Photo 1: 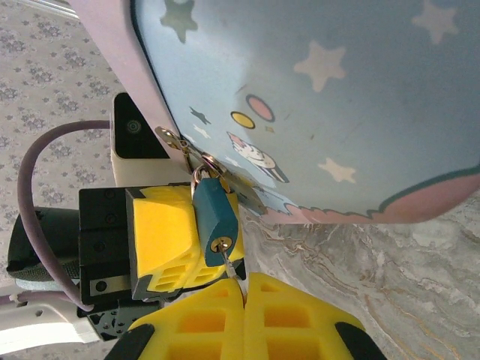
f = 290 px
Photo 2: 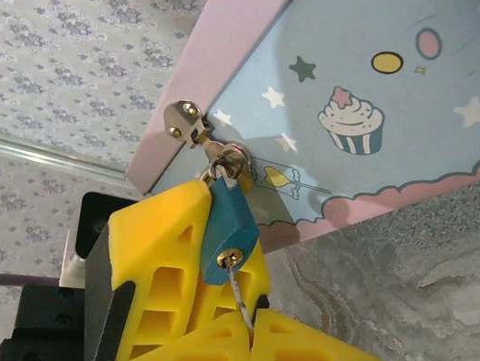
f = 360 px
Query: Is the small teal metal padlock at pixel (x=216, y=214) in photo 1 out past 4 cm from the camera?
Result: yes
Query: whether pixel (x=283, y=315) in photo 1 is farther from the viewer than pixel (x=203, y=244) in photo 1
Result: no
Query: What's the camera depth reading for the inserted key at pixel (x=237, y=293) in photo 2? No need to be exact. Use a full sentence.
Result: The image puts the inserted key at pixel (x=237, y=293) in photo 2 at a depth of 10 cm.
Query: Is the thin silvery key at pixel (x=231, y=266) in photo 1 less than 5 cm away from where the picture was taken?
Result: no
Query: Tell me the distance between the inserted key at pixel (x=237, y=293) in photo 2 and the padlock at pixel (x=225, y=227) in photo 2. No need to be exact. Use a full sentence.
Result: The inserted key at pixel (x=237, y=293) in photo 2 and the padlock at pixel (x=225, y=227) in photo 2 are 2 cm apart.
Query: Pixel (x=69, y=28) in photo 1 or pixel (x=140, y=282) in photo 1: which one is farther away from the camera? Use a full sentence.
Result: Between pixel (x=69, y=28) in photo 1 and pixel (x=140, y=282) in photo 1, the greater distance from the camera belongs to pixel (x=69, y=28) in photo 1.
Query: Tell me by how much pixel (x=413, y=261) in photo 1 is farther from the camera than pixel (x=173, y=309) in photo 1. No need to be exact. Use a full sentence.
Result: Seen from the camera, pixel (x=413, y=261) in photo 1 lies further off than pixel (x=173, y=309) in photo 1 by about 9 cm.
